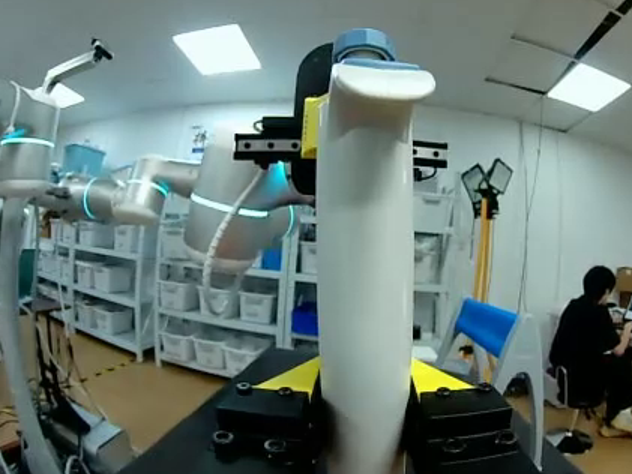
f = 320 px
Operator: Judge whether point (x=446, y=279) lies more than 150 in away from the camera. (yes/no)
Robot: no
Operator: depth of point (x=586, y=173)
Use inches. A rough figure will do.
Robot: 94 in
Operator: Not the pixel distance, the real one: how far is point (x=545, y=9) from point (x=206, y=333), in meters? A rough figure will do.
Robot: 3.48 m
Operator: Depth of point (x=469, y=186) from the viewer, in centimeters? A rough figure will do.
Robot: 225 cm
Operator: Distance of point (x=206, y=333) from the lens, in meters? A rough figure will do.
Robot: 2.56 m
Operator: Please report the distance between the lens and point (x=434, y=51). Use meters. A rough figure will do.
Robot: 1.94 m
